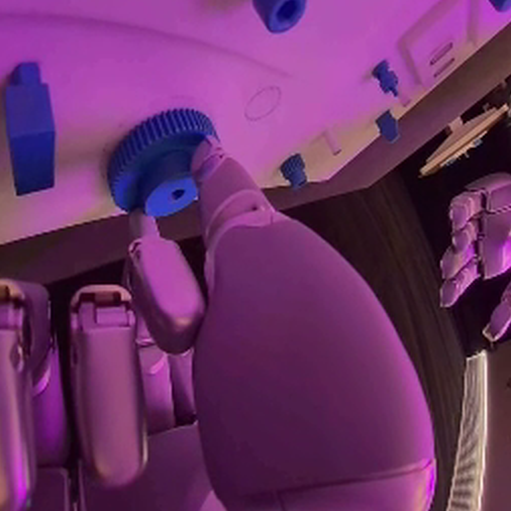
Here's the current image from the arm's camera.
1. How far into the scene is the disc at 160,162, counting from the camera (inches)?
4.7 in.
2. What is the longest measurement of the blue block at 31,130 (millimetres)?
31 mm.
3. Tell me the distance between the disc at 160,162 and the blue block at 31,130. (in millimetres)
67 mm.
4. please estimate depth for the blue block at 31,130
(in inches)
2.2 in.
